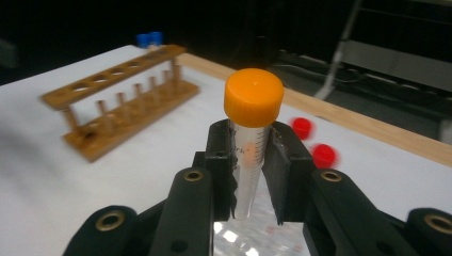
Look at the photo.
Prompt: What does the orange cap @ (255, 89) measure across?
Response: 1.6 cm

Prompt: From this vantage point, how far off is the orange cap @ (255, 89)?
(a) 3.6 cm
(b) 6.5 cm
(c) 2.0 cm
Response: b

